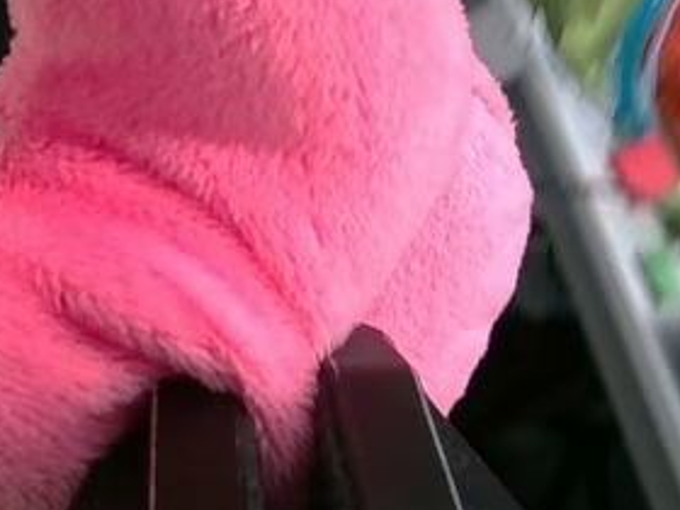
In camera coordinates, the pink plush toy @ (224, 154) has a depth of 7.8 cm.
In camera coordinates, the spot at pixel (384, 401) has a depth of 7.6 cm.
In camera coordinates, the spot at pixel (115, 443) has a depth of 7.1 cm.
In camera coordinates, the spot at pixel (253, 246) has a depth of 7.7 cm.
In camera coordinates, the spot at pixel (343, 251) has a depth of 8.2 cm.
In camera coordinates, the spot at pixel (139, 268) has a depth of 7.3 cm.
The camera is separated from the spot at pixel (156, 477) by 6.5 cm.
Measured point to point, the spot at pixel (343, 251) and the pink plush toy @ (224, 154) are 1.3 cm apart.
